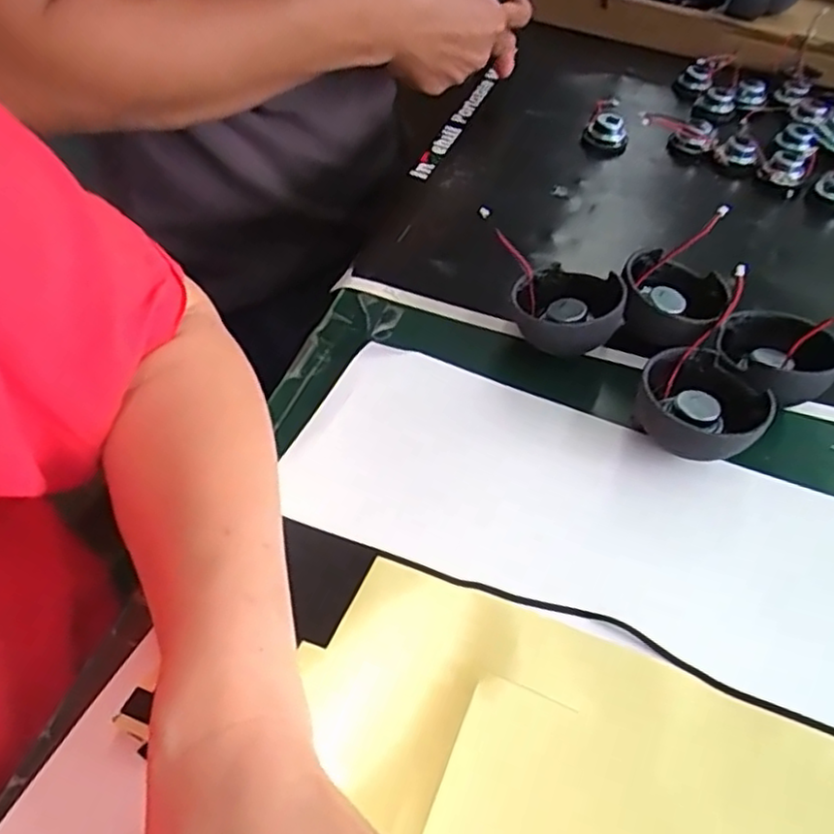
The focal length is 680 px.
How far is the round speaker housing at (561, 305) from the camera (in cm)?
38.9
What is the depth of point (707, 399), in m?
0.33
